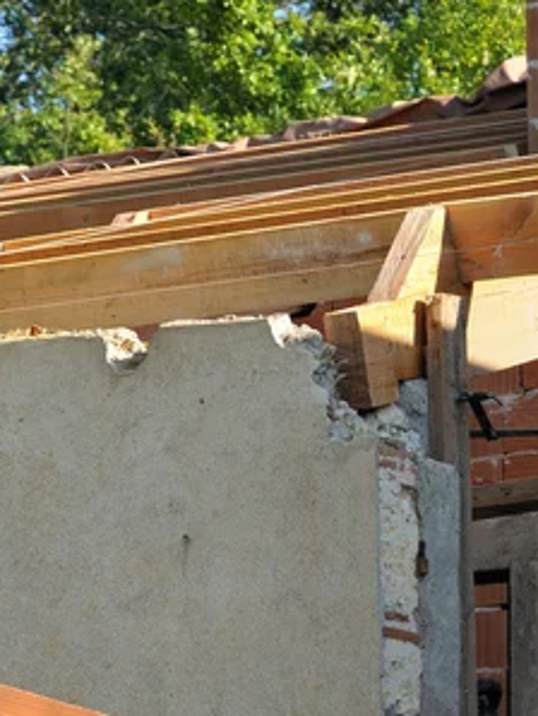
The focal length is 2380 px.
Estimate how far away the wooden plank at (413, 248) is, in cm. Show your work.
Edges: (440, 204), (398, 300)
Actual span ≈ 32.5 cm
Apparent span = sqrt((440 - 398)^2 + (300 - 204)^2) = 105 px
Distance = focal length * actual span / apparent span = 2380 * 32.5 / 105 = 736.7 cm
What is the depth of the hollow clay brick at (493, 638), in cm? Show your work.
Edges: (491, 608), (492, 668)
Actual span ≈ 25.9 cm
Apparent span = sqrt((492 - 491)^2 + (668 - 608)^2) = 60 px
Distance = focal length * actual span / apparent span = 2380 * 25.9 / 60 = 1027.4 cm
